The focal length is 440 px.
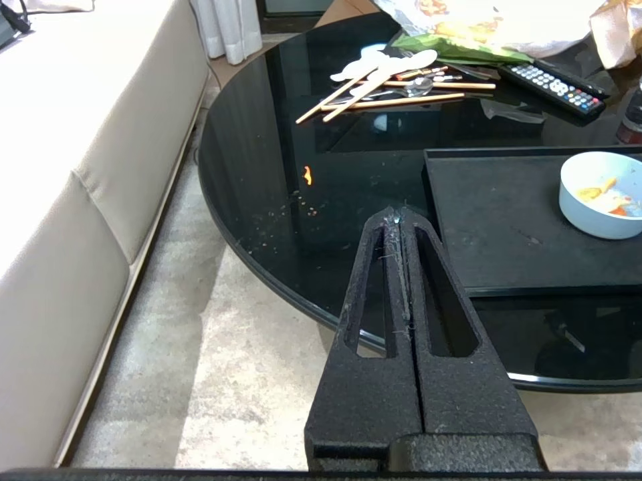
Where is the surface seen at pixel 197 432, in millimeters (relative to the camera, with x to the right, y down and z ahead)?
(-219, 347, 801)

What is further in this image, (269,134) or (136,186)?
(136,186)

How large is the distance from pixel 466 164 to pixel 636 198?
0.686 ft

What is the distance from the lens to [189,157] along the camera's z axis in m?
1.369

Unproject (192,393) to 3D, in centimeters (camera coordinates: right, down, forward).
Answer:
(-24.2, 29.1, 85.0)

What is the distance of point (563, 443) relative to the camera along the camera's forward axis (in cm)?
73.3

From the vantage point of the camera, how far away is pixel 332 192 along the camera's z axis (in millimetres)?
574

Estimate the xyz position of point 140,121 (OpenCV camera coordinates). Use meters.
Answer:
(-0.363, -0.240, 0.924)

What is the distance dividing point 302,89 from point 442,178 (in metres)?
0.334

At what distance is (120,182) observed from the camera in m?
0.832

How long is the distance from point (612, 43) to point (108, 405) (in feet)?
3.749

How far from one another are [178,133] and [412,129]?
709 millimetres

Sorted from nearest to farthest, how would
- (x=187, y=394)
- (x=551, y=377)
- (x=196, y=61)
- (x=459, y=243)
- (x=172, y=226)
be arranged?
(x=551, y=377), (x=459, y=243), (x=187, y=394), (x=172, y=226), (x=196, y=61)

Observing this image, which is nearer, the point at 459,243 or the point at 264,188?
the point at 459,243

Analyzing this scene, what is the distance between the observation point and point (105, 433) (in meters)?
0.814

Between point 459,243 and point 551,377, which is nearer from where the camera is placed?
point 551,377

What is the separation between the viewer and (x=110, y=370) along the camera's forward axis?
2.941 ft

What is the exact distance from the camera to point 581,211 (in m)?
0.468

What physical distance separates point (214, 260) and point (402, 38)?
653 mm

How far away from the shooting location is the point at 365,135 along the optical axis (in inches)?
26.26

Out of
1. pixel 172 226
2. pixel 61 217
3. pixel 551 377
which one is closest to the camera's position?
pixel 551 377

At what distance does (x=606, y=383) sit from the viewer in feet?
1.196

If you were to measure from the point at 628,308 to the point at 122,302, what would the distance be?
0.796 meters
